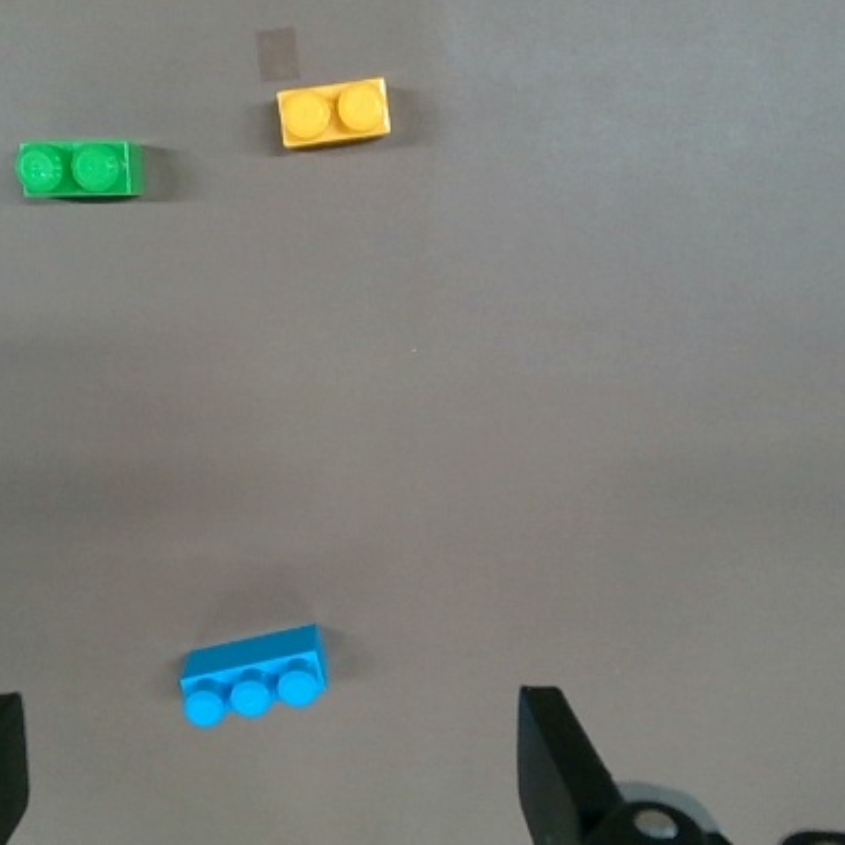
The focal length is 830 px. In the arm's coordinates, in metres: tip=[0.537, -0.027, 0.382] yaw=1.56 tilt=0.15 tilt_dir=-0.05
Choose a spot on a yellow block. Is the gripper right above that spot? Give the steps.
Yellow block: at (348, 112)
Spot straight below the gripper: (316, 347)
Offset right in the picture ≈ 0.021 m
Offset up in the picture ≈ 0.142 m
Picture right, in the arm's axes = (cos(yaw), sin(yaw)) = (cos(1.56), sin(1.56)) = (0.011, 1.000)
Picture up, in the arm's axes = (-sin(yaw), cos(yaw)) = (-1.000, 0.011)
Move = offset right × picture right + offset up × picture up = 0.021 × (0.011, 1.000) + 0.142 × (-1.000, 0.011) = (-0.142, 0.023) m
New position = tip + move = (0.537, -0.027) + (-0.142, 0.023) = (0.395, -0.004) m
Length of the move = √((-0.142)² + 0.023²) = 0.144 m
Lined up (within 0.02 m)? 0.144 ≥ 0.02, so no
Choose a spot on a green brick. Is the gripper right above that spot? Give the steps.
Green brick: at (56, 168)
Spot straight below the gripper: (316, 347)
Offset right in the picture ≈ -0.143 m
Offset up in the picture ≈ 0.114 m
Picture right, in the arm's axes = (cos(yaw), sin(yaw)) = (cos(1.56), sin(1.56)) = (0.011, 1.000)
Picture up, in the arm's axes = (-sin(yaw), cos(yaw)) = (-1.000, 0.011)
Move = offset right × picture right + offset up × picture up = -0.143 × (0.011, 1.000) + 0.114 × (-1.000, 0.011) = (-0.116, -0.142) m
New position = tip + move = (0.537, -0.027) + (-0.116, -0.142) = (0.421, -0.169) m
Length of the move = √((-0.116)² + (-0.142)²) = 0.183 m
Lined up (within 0.02 m)? 0.183 ≥ 0.02, so no
